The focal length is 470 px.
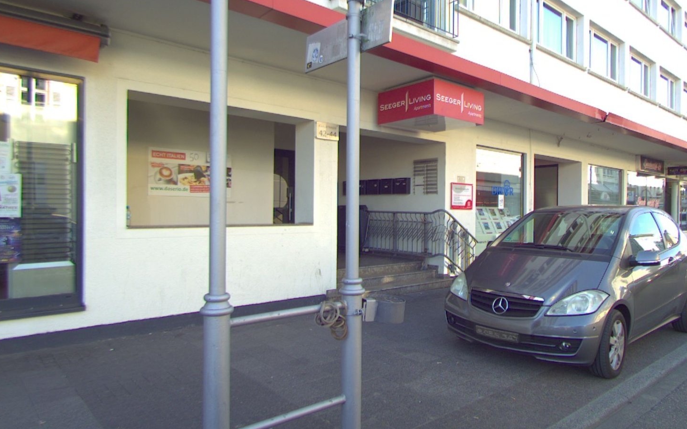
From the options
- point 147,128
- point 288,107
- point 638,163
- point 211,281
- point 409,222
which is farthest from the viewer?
point 638,163

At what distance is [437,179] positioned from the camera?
29.6ft

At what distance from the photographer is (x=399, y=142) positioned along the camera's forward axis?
32.6 ft

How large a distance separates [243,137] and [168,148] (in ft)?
4.35

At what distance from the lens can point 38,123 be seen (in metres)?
5.13

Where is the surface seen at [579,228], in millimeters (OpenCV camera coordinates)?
(3072, 177, 5918)

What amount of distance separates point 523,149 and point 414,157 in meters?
2.97

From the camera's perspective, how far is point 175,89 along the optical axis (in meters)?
5.77

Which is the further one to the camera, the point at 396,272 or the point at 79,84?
the point at 396,272

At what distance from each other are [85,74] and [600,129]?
1082 centimetres

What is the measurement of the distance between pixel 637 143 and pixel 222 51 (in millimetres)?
14621

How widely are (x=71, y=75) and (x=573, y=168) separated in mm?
12119

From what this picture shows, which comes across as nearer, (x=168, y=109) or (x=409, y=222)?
(x=168, y=109)

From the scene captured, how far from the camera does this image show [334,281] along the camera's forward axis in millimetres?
7260

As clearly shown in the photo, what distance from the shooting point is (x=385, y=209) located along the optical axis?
9799 millimetres

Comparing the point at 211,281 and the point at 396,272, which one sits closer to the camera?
the point at 211,281

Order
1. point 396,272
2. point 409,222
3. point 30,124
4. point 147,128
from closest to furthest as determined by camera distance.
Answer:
1. point 30,124
2. point 147,128
3. point 396,272
4. point 409,222

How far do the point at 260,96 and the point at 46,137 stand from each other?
249cm

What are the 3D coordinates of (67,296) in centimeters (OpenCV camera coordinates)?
(-286, 82, 513)

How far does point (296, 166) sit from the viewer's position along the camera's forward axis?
7.36 m

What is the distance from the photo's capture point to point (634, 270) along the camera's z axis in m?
4.48

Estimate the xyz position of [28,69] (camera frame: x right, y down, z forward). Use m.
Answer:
(-3.14, -1.39, 4.94)

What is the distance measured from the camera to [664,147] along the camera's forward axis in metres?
14.3
